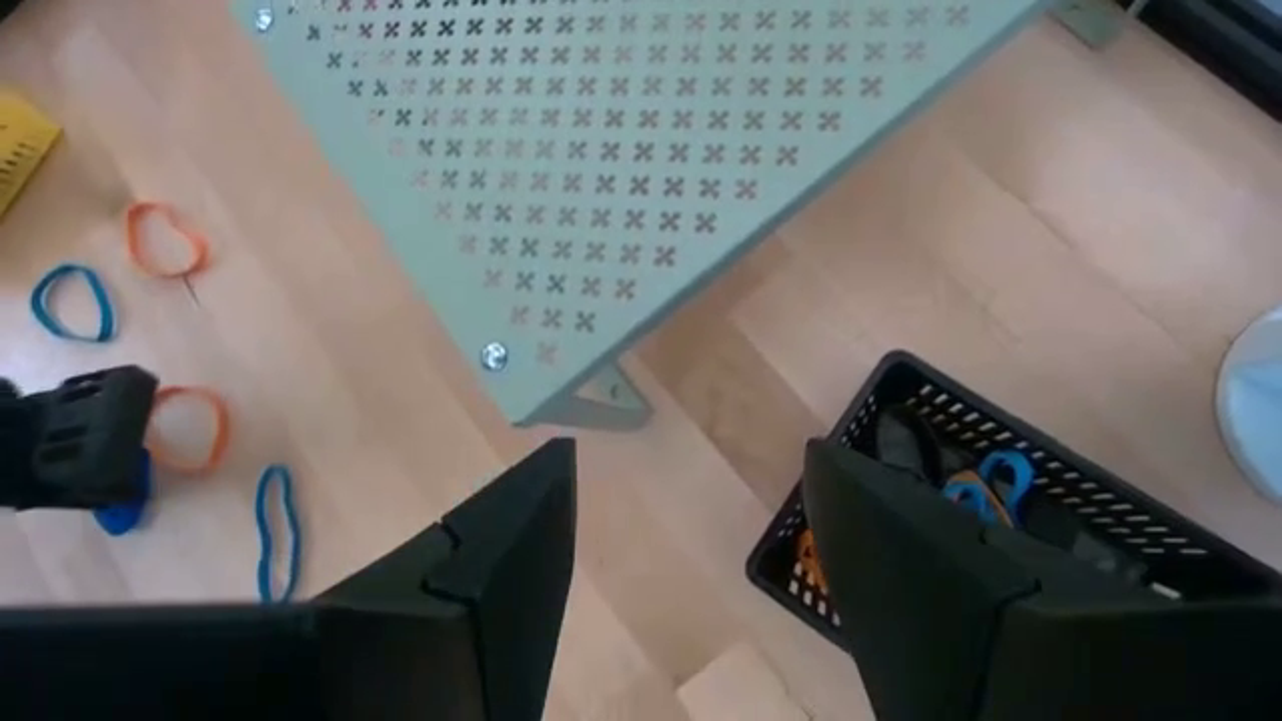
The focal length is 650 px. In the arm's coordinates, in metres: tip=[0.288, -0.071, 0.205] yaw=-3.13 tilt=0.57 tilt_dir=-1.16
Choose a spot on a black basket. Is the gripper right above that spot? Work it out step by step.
Black basket: at (1194, 567)
Going straight down, the gripper lands at: (768, 461)
Gap right in the image ≈ 0.163 m
Gap up in the image ≈ -0.041 m
Image right, in the arm's axes = (cos(yaw), sin(yaw)) = (cos(-3.13), sin(-3.13)) = (-1.000, -0.012)
Image up, in the arm's axes = (-sin(yaw), cos(yaw)) = (0.012, -1.000)
Move = gap right * image right + gap up * image up = 0.163 * (-1.000, -0.012) + (-0.041) * (0.012, -1.000) = (-0.163, 0.039) m
Goal = tip + move = (0.288, -0.071) + (-0.163, 0.039) = (0.125, -0.032) m
Length of the move = sqrt((-0.163)^2 + 0.039^2) = 0.168 m
Lined up (within 0.02 m)? 0.168 >= 0.02, so no
